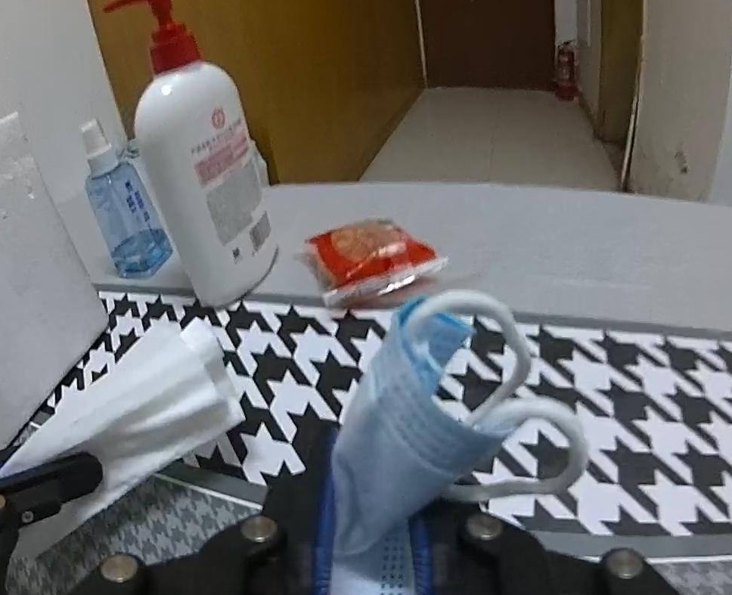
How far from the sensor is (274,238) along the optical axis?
31.3 cm

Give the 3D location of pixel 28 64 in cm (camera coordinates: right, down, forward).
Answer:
(-99.9, -70.7, 97.4)

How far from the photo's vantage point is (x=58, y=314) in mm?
241

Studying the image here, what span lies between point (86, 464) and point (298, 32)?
1.622 meters

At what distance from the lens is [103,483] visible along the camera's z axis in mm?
149

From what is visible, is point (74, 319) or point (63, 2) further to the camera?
point (63, 2)

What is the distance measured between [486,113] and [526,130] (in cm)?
41.3

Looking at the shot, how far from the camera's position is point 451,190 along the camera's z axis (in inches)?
14.17

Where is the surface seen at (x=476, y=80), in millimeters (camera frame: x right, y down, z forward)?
(857, -1703, 3273)

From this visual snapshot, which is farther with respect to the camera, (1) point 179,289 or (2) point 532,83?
(2) point 532,83

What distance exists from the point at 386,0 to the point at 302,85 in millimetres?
1343

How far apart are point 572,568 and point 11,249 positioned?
28.2 centimetres

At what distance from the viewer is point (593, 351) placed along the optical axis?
212 mm

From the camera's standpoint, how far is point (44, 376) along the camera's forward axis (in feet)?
0.764

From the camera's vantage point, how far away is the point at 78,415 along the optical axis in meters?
0.141

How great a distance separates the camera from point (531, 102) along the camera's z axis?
2.925 meters

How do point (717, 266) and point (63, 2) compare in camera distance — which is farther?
point (63, 2)

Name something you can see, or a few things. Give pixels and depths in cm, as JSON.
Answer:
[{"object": "blue spray bottle", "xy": [127, 214], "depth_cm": 30.6}, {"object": "blue face mask", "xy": [407, 410], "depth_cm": 7.4}, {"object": "tissue", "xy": [157, 403], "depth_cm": 15.4}, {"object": "grey table", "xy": [596, 237], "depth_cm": 28.9}, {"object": "red snack packet", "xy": [373, 259], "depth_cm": 25.5}]
